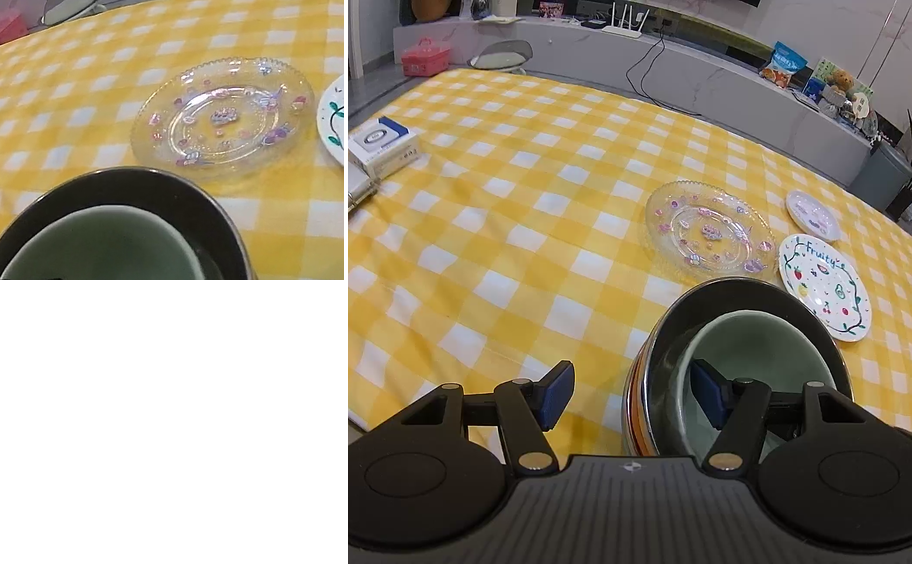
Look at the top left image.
A straight line from the pale green ceramic bowl @ (120, 265) to the larger dark bowl @ (216, 222) would be 49 millimeters long.
In camera coordinates, the spot at (207, 23) has a depth of 472 millimeters.
The z-distance from the camera to the pale green ceramic bowl @ (120, 265) is 158 millimeters.
